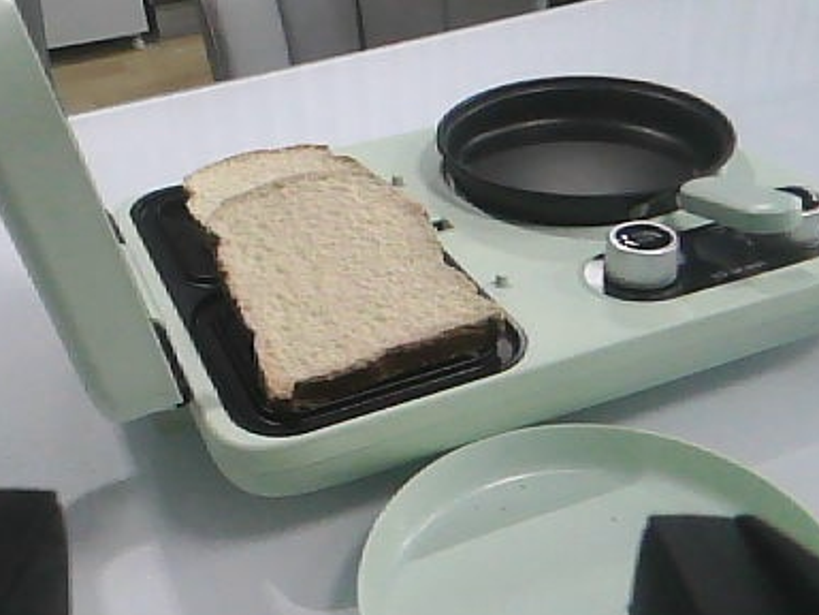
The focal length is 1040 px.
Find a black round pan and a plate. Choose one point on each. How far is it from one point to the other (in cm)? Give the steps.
Black round pan: pixel (549, 150), depth ≈ 63.3 cm
Plate: pixel (495, 571), depth ≈ 42.2 cm
Gap across the image ≈ 21.4 cm
Depth gap = 63.3 − 42.2 = 21.1 cm
Distance = √(gap across the image² + depth gap²) = √(21.4² + 21.1²) = 30.1 cm
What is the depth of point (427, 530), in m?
0.438
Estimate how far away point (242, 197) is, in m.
0.519
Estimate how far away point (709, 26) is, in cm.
95.2
